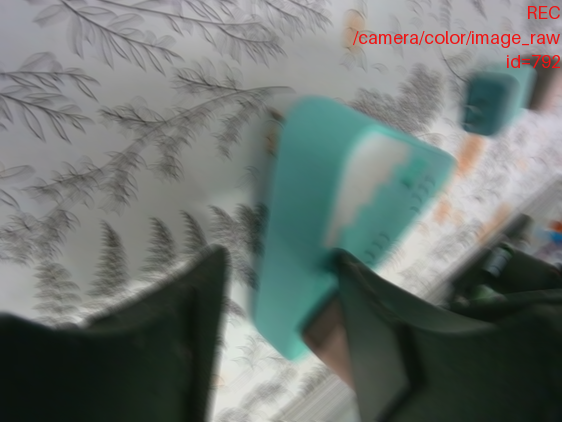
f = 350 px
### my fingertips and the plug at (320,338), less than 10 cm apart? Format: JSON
{"value": true}

